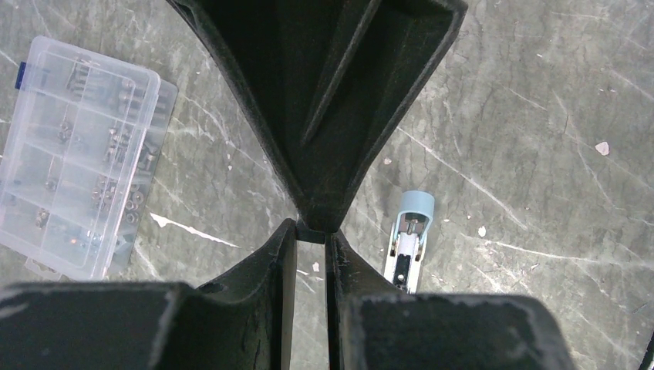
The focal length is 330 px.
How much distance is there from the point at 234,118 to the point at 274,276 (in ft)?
0.827

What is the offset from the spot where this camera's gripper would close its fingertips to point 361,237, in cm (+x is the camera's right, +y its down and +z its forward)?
(3.6, 2.6, 13.9)

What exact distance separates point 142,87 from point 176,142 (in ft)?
0.193

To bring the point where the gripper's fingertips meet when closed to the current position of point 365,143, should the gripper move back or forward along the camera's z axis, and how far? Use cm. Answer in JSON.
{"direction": "back", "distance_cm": 4.3}

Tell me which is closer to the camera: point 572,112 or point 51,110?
point 572,112

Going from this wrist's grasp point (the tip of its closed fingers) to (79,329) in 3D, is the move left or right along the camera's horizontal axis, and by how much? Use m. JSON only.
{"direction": "left", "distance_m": 0.018}

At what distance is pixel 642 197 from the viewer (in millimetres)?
244

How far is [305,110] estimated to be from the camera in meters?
0.095

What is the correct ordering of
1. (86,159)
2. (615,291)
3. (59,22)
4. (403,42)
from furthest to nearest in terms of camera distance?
1. (59,22)
2. (86,159)
3. (615,291)
4. (403,42)

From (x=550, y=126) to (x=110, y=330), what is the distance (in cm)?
30.3

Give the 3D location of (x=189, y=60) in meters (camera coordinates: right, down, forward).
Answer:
(-0.133, -0.123, 0.322)

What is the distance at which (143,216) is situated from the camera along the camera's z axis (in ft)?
1.099

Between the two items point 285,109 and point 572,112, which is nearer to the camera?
point 285,109

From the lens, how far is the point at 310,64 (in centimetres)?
9.0

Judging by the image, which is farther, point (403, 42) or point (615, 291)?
point (615, 291)

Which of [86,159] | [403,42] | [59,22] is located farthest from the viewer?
[59,22]

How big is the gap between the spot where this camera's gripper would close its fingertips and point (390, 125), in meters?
0.065

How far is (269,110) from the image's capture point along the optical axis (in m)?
0.091

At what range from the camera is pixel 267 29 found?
8.2 centimetres

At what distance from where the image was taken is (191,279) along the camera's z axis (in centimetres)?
32.4

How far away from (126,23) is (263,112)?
13.52 inches

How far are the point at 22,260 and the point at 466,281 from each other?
0.465m

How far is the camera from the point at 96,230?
0.301 metres

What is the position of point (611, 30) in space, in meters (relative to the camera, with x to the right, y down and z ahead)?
(0.213, -0.117, 0.247)

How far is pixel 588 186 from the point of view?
25.1 centimetres

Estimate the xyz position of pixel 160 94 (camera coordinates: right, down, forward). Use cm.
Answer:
(-15.1, -8.4, 30.0)

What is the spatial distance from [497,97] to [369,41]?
214mm
